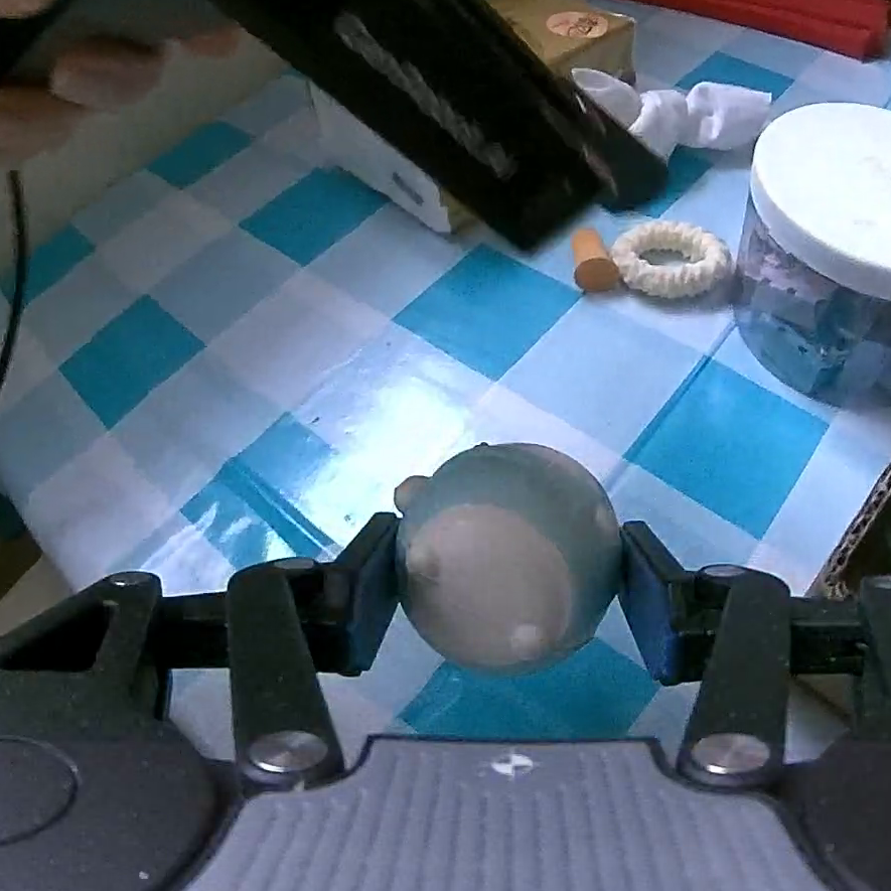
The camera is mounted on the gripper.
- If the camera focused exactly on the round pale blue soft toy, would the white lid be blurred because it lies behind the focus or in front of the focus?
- Behind the focus
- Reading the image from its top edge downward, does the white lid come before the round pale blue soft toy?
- Yes
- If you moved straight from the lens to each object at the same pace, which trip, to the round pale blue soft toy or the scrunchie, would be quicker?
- The round pale blue soft toy
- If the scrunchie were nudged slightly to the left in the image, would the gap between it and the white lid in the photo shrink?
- No
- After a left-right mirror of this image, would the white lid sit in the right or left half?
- Left
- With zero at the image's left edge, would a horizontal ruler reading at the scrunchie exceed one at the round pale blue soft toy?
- Yes
